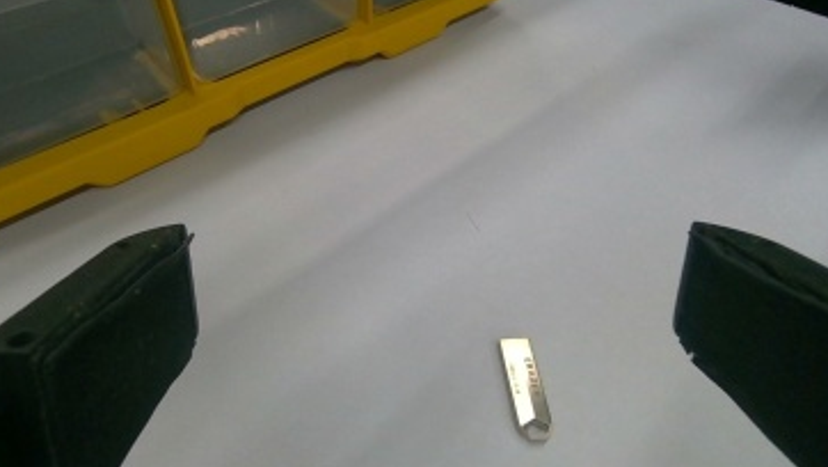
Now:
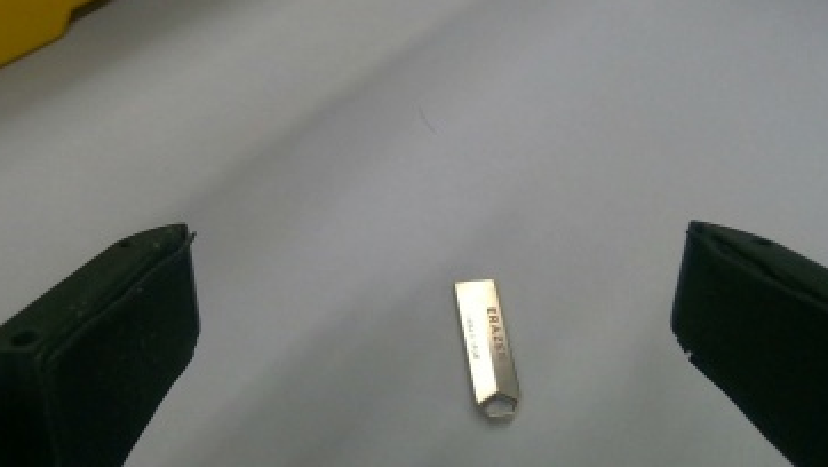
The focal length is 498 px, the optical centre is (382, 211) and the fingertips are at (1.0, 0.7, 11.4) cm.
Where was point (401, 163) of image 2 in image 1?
[453, 252]
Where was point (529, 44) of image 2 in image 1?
[549, 167]
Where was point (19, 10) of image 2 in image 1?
[176, 128]
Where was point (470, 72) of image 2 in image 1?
[504, 187]
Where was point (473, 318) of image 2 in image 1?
[514, 364]
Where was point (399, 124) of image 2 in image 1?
[451, 224]
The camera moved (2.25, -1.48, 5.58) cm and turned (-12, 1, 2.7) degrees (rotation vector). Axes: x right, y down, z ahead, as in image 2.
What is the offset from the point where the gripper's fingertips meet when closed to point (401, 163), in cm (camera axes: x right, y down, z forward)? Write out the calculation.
Same point in image 1: (453, 252)
Lens distortion: small
With the camera's turn undone = (453, 252) rotated by (12, -1, -2.7) degrees = (444, 144)
Disparity in x = 444 - 401 = 43 px
Pixels from centre = 444 - 382 = 62 px
Depth = (focal length * move right - pixels from centre * move ahead) / disparity = (498 * 2.25 - 62 * 5.58) / 43 = (1120.5 - 345.96) / 43 = 774.54 / 43 = 18.0 cm
Right of the camera = (x - centre x) * depth / focal length = (401 - 382) * 18.0 / 498 = 0.7 cm
Down from the camera = (y - centre y) * depth / focal length = (163 - 211) * 18.0 / 498 = -1.7 cm
From the fingertips = (right, down, depth) - fingertips = (0.7, -1.7, 18.0) - (1.0, 0.7, 11.4) = (-0.3, -2.4, 6.6) cm
Between the fingers? no
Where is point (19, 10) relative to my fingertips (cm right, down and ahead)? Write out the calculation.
Same point in image 1: (176, 128)
Lens distortion: small
With the camera's turn undone = (176, 128) rotated by (12, -1, -2.7) degrees = (147, 25)
Disparity in x = 147 - 19 = 128 px
Pixels from centre = 147 - 382 = -235 px
Depth = (focal length * move right - pixels from centre * move ahead) / disparity = (498 * 2.25 - (-235) * 5.58) / 128 = (1120.5 - (-1311.3)) / 128 = 2431.8 / 128 = 19.0 cm
Right of the camera: about -14.0 cm
Down from the camera: about -7.7 cm
From the fingertips = (right, down, depth) - fingertips = (-14.0, -7.7, 19.0) - (1.0, 0.7, 11.4) = (-15.0, -8.4, 7.6) cm
Between the fingers? no
